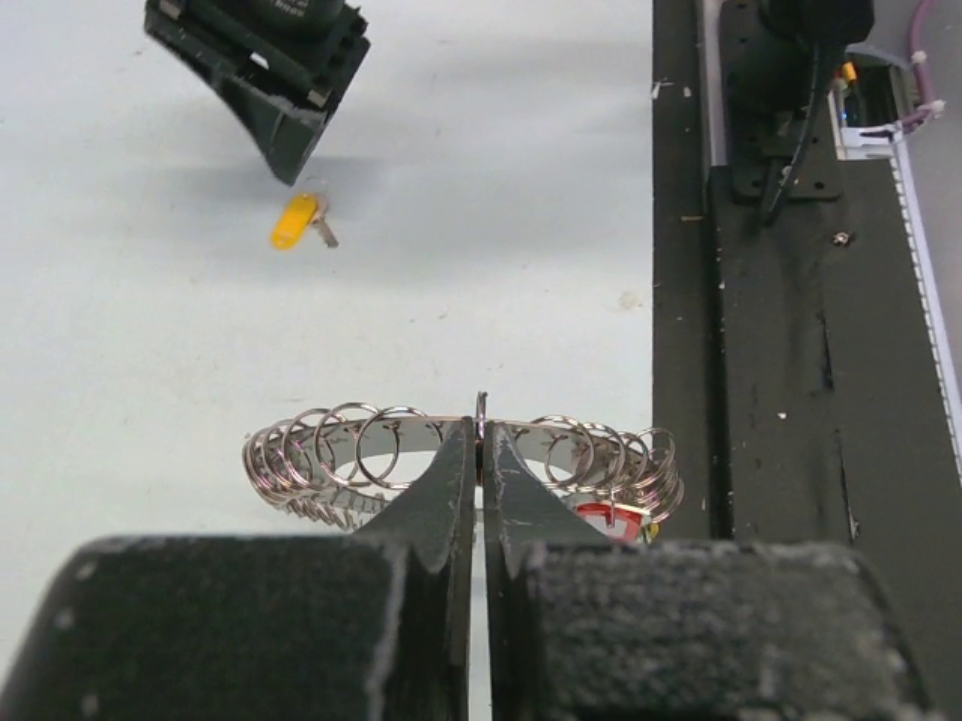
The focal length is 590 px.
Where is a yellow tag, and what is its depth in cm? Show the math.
Pixel: (302, 211)
Edge pixels: (275, 248), (313, 196)
Size in pixels = √((313 − 275)² + (248 − 196)²) = 64 px
Physical size ≈ 4.9 cm
Distance = focal length × physical size / size in pixels = 590 × 4.9 / 64 = 45.2 cm
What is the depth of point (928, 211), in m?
0.381
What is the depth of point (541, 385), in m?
0.362
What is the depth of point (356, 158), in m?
0.456
